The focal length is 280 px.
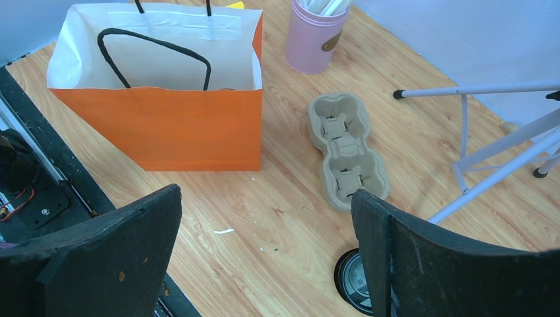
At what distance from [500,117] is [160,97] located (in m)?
0.697

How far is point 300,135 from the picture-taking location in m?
0.570

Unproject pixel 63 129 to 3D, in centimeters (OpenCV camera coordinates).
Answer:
(-40.8, -5.2, 53.7)

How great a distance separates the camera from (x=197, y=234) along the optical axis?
19.20 inches

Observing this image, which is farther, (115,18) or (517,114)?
(517,114)

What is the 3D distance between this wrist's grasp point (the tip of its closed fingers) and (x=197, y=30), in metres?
0.277

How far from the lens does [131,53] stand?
37.9 cm

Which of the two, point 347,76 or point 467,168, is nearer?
point 467,168

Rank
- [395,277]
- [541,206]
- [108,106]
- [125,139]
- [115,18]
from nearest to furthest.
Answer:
[395,277] < [108,106] < [115,18] < [125,139] < [541,206]

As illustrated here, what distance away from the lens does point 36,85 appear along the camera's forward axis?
1.861 feet

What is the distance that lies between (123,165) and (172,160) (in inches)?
4.84

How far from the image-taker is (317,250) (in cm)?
49.2

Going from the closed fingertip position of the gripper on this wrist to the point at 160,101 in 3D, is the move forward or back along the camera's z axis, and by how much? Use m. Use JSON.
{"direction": "forward", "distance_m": 0.147}

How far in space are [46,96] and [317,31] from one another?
21.49 inches

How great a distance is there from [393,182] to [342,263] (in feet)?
0.659

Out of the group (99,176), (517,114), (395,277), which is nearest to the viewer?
(395,277)

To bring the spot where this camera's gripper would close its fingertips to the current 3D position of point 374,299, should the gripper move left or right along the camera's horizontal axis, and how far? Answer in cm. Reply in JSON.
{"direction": "right", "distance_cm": 4.5}

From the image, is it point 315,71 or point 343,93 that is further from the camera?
point 315,71

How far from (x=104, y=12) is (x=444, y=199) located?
2.028 feet

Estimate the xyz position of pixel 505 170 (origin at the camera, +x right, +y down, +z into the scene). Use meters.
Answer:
(0.298, 0.018, 0.366)

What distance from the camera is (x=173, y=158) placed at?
1.504 ft

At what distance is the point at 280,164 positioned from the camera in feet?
1.787

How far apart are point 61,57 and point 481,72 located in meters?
0.725

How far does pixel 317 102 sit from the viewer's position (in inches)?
20.37

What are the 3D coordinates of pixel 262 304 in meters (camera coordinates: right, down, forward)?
(-0.024, 0.238, 0.456)

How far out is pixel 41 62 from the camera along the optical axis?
1.926 feet

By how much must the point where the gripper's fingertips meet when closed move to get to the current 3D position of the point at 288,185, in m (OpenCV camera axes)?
(0.028, 0.036, 0.381)
